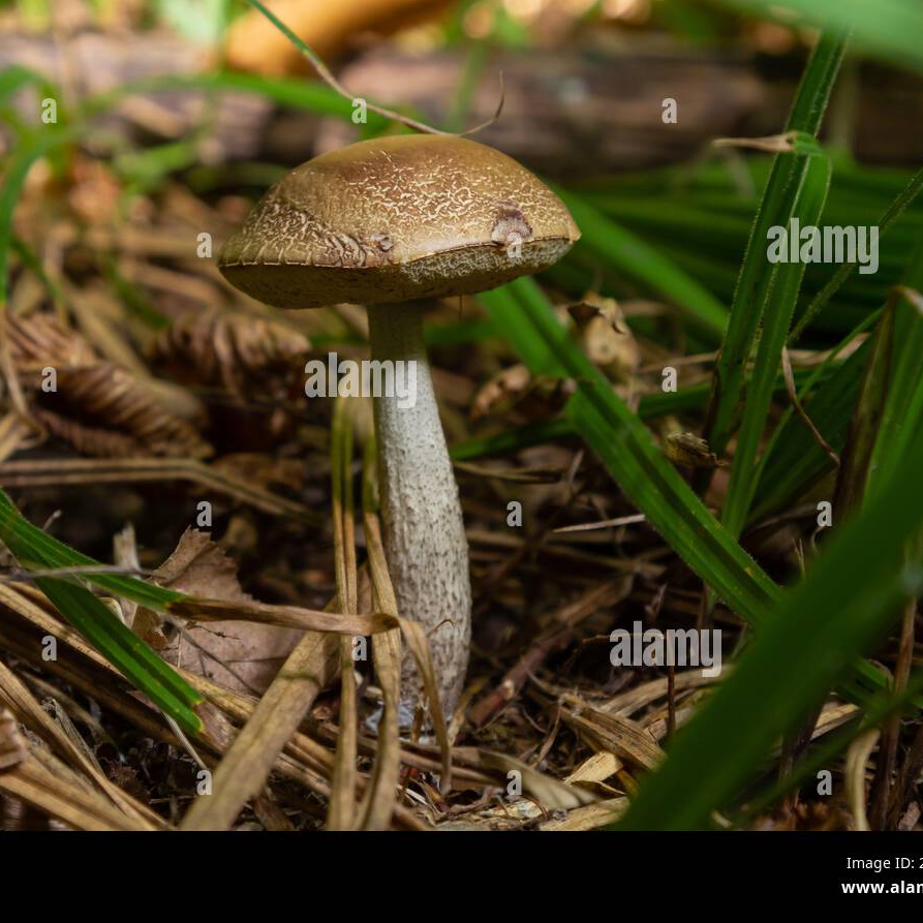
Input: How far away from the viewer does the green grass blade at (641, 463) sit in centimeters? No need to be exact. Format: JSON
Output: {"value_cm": 21}
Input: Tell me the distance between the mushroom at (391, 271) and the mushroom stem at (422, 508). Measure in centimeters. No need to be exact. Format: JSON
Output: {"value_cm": 5}
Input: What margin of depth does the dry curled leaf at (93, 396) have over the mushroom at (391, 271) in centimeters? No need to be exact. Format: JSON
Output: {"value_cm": 8}
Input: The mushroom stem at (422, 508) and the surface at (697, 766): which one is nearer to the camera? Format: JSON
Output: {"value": "surface at (697, 766)"}
